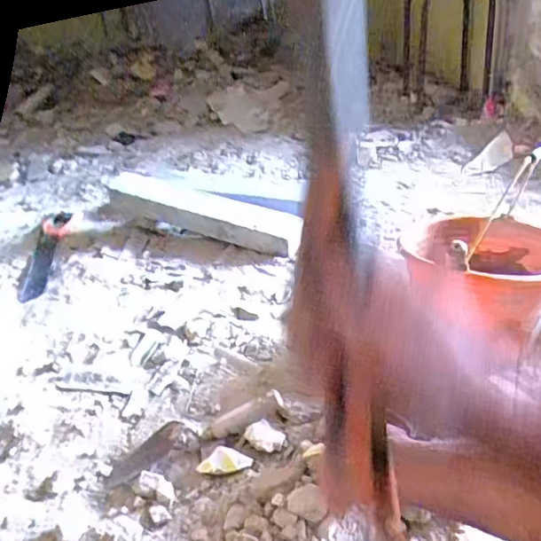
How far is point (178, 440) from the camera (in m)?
0.89
